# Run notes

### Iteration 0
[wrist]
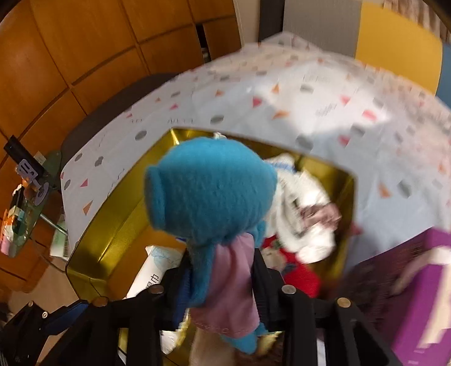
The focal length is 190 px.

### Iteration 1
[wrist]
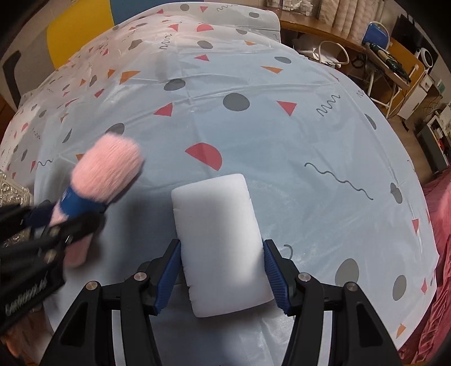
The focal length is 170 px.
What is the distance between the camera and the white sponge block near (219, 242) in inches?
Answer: Approximately 4.3 inches.
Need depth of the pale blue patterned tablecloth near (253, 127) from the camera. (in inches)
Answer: Approximately 6.6 inches.
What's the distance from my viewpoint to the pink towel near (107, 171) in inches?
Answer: Approximately 4.5 inches.
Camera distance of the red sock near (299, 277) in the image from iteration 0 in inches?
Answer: Approximately 5.8 inches.
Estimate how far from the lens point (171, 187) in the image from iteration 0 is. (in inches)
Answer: Approximately 3.0 inches.
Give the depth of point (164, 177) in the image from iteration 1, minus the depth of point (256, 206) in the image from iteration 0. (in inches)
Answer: 2.6 inches.
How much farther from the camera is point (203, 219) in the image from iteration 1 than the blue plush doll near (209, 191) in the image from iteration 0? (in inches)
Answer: 1.4 inches.
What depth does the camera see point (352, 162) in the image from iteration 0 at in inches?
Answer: Approximately 10.0 inches.
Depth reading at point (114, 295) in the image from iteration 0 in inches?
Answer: Approximately 7.6 inches.
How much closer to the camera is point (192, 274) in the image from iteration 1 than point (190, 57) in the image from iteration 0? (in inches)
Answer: 34.1 inches.
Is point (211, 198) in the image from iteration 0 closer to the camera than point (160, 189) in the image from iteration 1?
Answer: Yes.
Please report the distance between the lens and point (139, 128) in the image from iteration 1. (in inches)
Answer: Approximately 6.8 inches.
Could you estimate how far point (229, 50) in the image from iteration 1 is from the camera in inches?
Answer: Approximately 9.2 inches.
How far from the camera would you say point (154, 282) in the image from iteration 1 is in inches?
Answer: Approximately 2.9 inches.
